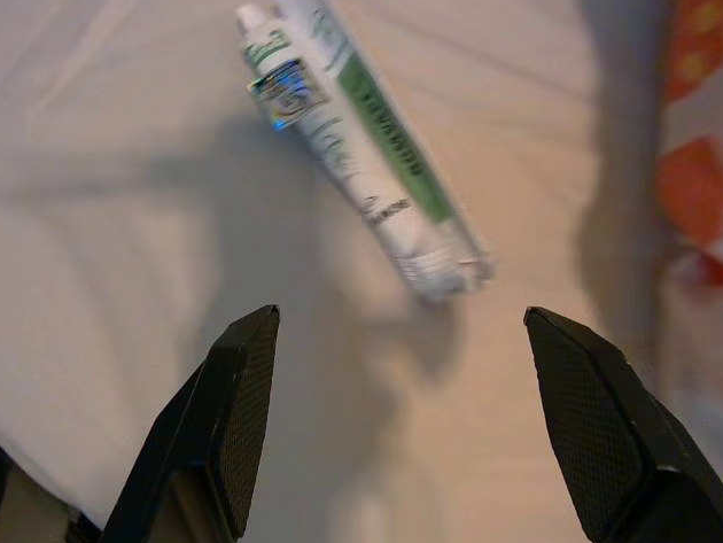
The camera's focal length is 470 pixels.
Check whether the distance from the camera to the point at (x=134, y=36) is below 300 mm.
yes
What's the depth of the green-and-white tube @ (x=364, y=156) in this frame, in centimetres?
16.8 cm
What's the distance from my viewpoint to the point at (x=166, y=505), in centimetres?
6.4 cm
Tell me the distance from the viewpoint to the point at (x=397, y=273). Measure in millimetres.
183 mm
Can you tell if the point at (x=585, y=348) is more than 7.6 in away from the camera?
no
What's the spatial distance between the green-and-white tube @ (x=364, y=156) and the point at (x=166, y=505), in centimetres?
13.1 cm
